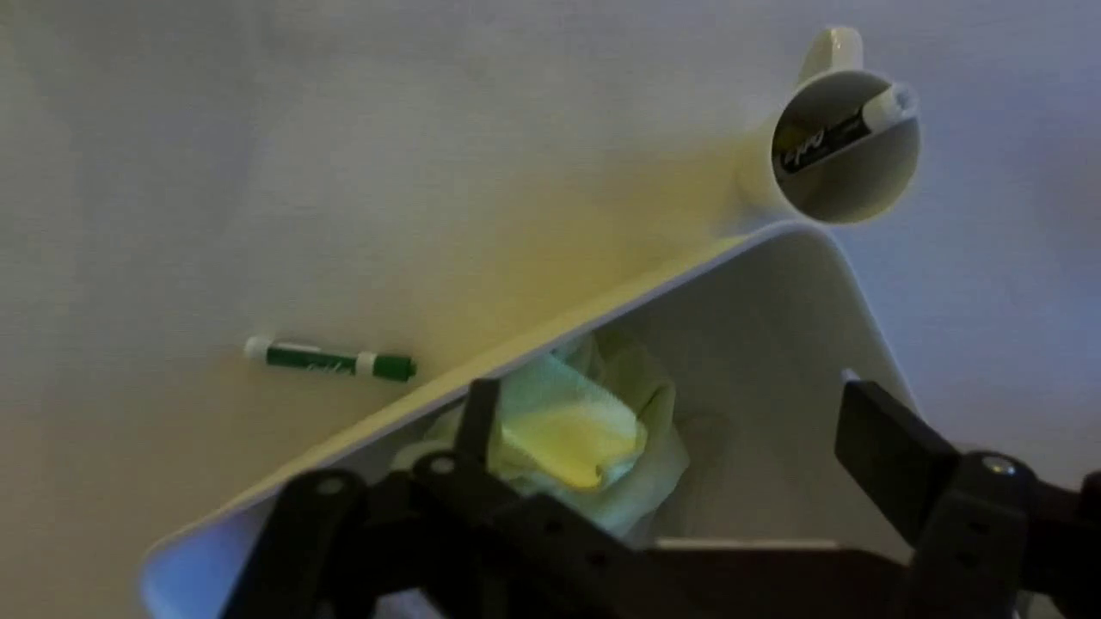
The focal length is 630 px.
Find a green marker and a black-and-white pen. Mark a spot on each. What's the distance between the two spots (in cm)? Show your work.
Green marker: pixel (322, 358), depth ≈ 45.9 cm
Black-and-white pen: pixel (847, 131), depth ≈ 35.5 cm
Difference across the image ≈ 35.9 cm
Depth difference = 45.9 − 35.5 = 10.4 cm
Total distance = √(difference across the image² + depth difference²) = √(35.9² + 10.4²) = 37.4 cm
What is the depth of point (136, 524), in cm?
49.2
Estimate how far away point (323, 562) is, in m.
0.089
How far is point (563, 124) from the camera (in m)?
0.439
